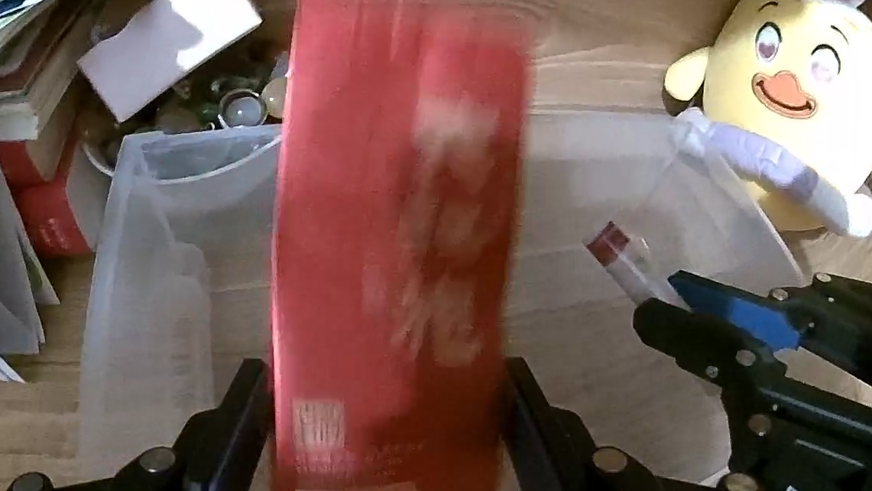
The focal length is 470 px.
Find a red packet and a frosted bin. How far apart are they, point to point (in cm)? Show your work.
Red packet: at (396, 199), depth ~ 8.7 cm
Frosted bin: at (184, 250), depth ~ 18.1 cm
Gap in the image plane ~ 8.5 cm
Depth gap = 18.1 - 8.7 = 9.4 cm
Straight-line distance = sqrt(gap in the image plane**2 + depth gap**2) = sqrt(8.5**2 + 9.4**2) = 12.7 cm
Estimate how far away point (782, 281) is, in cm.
15.0
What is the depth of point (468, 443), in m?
0.097
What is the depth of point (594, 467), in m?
0.070
